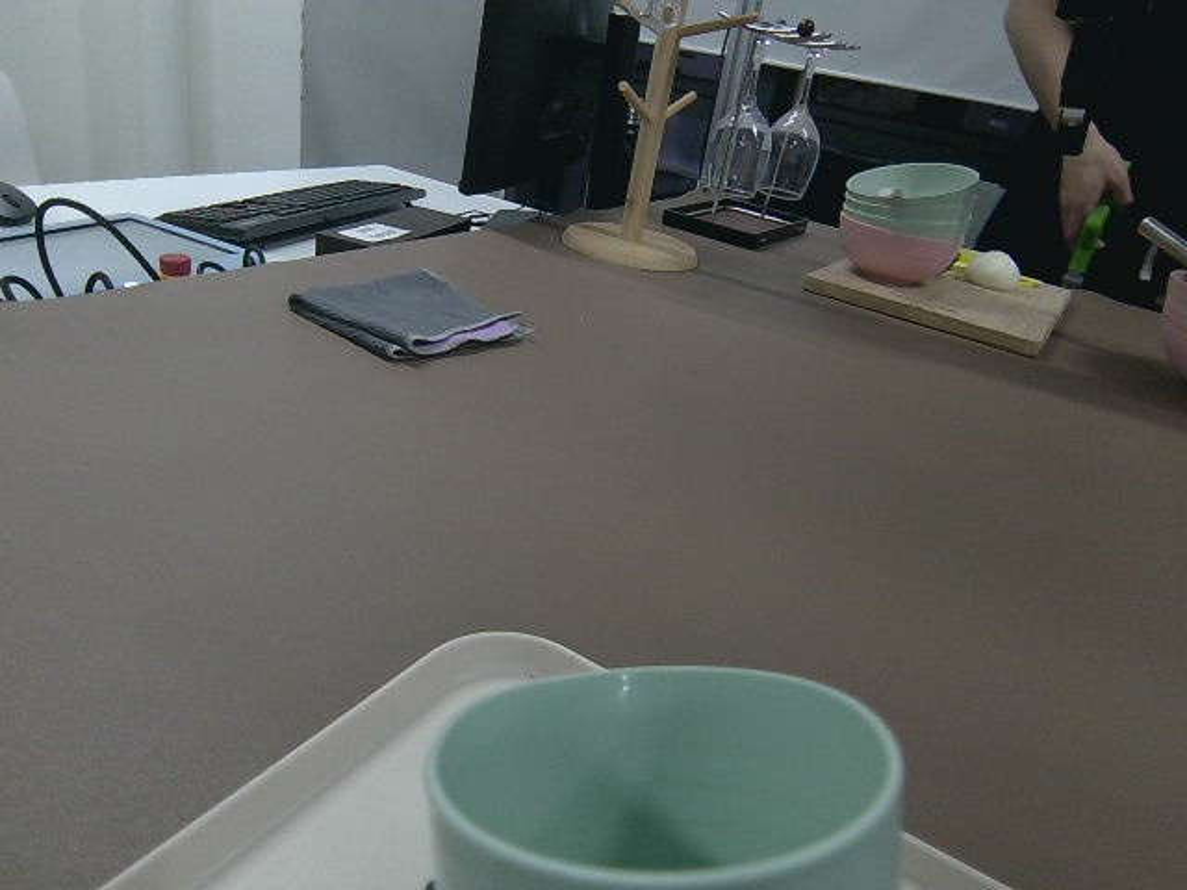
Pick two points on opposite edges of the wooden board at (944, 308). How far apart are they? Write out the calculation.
True size ≈ 24.2 cm
Opposite edges: (820, 294), (1056, 322)
Apparent size = √((1056 − 820)² + (322 − 294)²) = 238 px
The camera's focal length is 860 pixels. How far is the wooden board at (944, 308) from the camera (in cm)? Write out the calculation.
Distance = focal length × true size ÷ apparent size = 860 × 24.2 ÷ 238 = 87.4 cm
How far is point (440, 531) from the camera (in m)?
0.386
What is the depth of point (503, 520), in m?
0.404
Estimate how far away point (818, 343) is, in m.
0.738
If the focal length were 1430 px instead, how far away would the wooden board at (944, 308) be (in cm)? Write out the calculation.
Distance = focal length × true size ÷ apparent size = 1430 × 24.2 ÷ 238 = 145.4 cm
